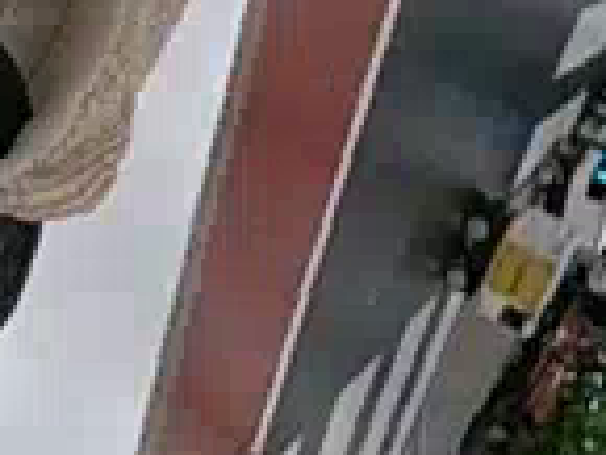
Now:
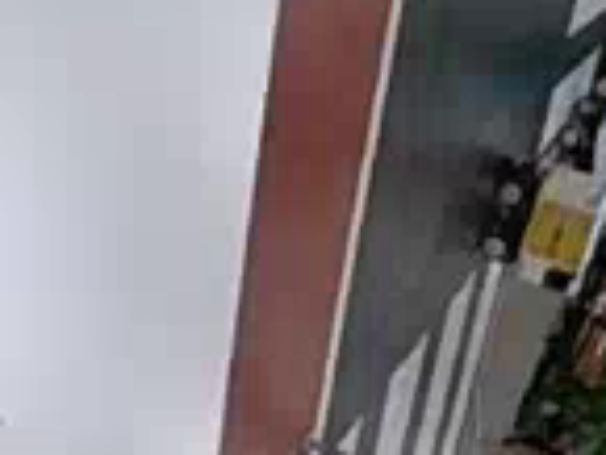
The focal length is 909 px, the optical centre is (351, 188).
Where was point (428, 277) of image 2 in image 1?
[387, 298]
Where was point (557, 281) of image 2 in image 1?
[513, 320]
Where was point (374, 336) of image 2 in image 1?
[326, 348]
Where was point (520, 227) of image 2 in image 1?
[483, 262]
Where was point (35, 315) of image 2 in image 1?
out of view
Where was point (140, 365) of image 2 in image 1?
out of view
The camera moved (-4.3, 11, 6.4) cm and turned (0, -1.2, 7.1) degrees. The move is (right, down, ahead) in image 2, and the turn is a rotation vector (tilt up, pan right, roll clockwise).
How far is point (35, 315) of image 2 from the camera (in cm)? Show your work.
Match in image 1: out of view, so can't triangulate
Depth by eye ≈ 44.5 cm
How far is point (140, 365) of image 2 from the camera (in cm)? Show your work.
Match in image 1: out of view, so can't triangulate
Depth by eye ≈ 55.6 cm
